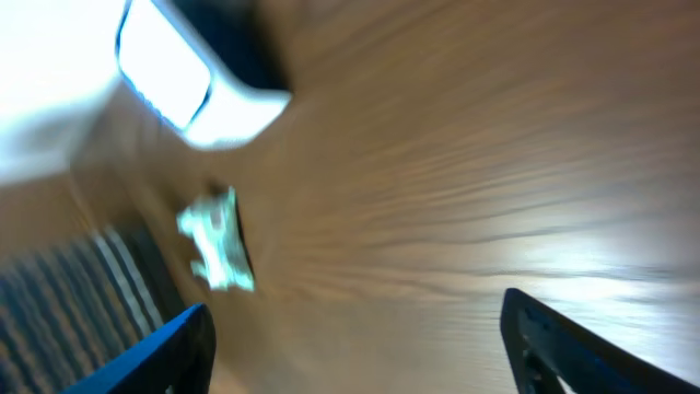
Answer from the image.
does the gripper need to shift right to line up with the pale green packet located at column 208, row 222 No
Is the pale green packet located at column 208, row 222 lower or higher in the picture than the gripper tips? Higher
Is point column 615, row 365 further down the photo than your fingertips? Yes
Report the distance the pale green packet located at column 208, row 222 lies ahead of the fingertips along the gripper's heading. Around 11.4 in
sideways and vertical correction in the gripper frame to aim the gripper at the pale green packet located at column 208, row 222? Left 6.4 in; down 5.1 in
